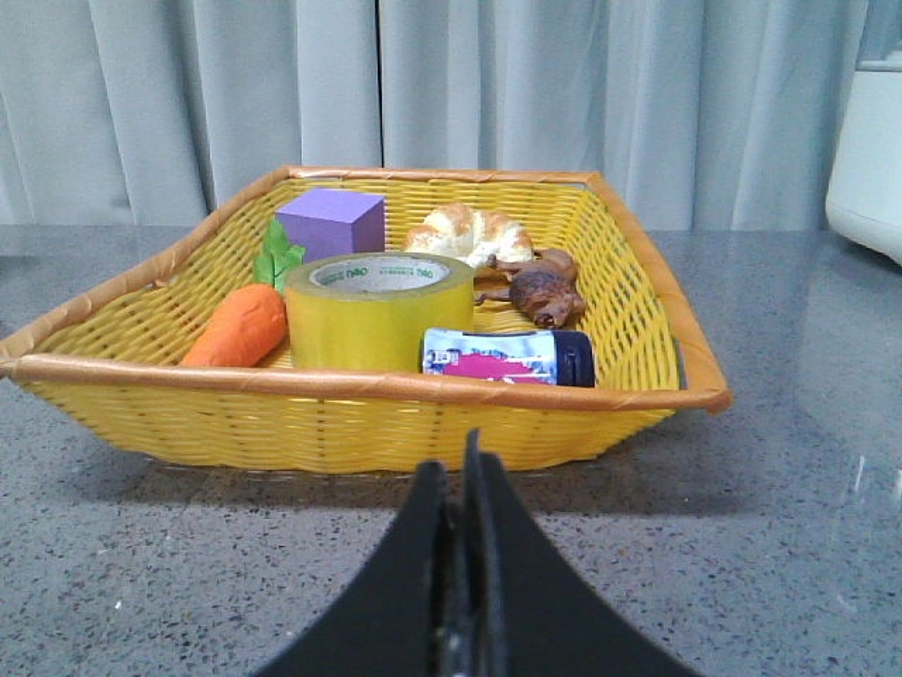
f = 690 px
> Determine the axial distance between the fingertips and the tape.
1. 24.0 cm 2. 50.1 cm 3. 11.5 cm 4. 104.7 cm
1.
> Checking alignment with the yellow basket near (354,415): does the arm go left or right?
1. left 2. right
1.
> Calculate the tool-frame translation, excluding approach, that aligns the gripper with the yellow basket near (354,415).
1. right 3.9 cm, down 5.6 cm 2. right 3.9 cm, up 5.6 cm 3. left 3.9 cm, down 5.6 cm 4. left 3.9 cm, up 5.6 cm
3.
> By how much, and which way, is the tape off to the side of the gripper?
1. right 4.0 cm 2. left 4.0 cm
2.
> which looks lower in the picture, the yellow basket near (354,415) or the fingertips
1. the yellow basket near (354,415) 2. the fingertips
2.
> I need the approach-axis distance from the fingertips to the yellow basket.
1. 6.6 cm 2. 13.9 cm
2.
